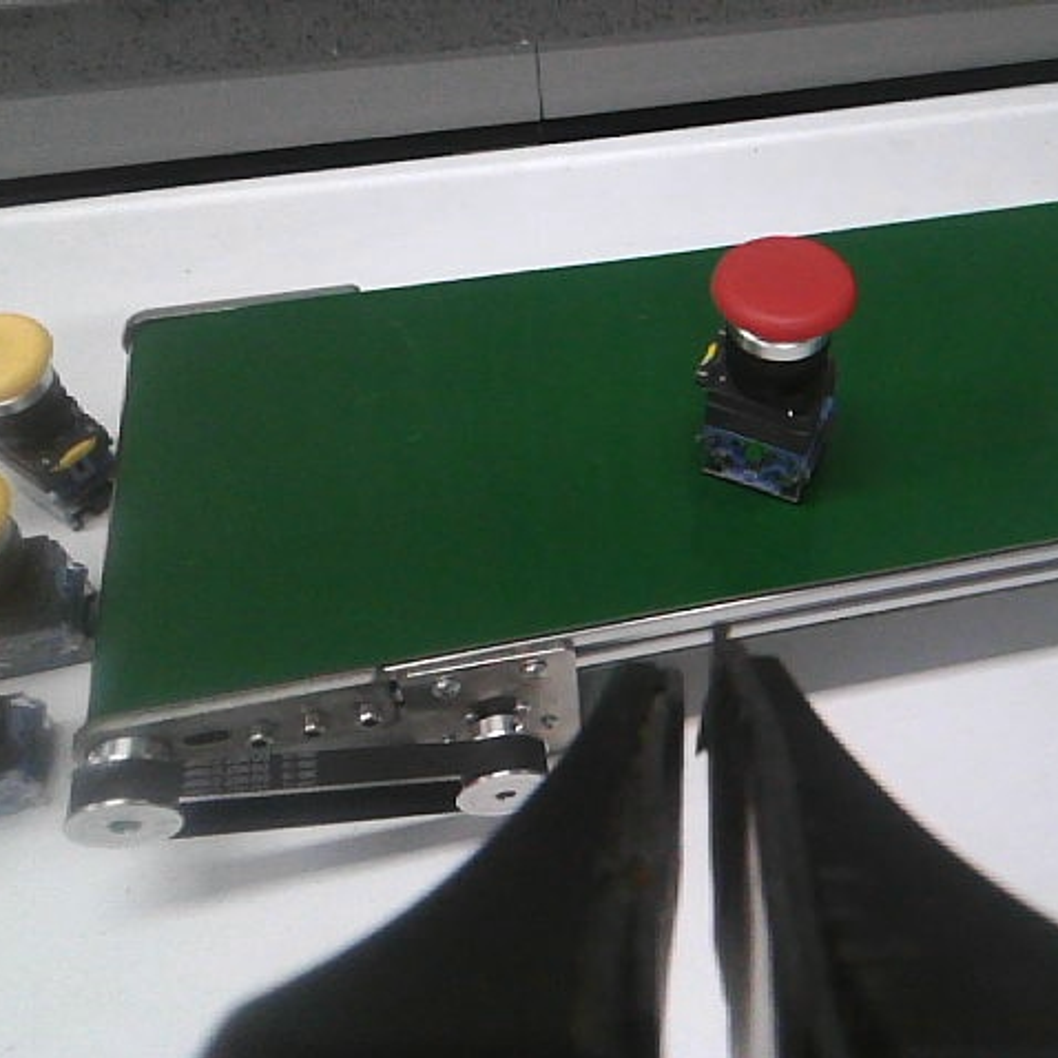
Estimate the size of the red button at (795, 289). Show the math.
Real size ~ 3.8 cm
Opposite edges: (711, 289), (855, 289)
Apparent size = 855 - 711 = 144 px
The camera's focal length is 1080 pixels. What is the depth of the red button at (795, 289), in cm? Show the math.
Distance from the camera = focal length * real size / apparent size = 1080 * 3.8 / 144 = 28.5 cm
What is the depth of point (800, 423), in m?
0.31
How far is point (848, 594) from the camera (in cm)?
32.2
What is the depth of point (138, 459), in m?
0.34
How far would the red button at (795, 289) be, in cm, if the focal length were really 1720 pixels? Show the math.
Distance from the camera = focal length * real size / apparent size = 1720 * 3.8 / 144 = 45.4 cm
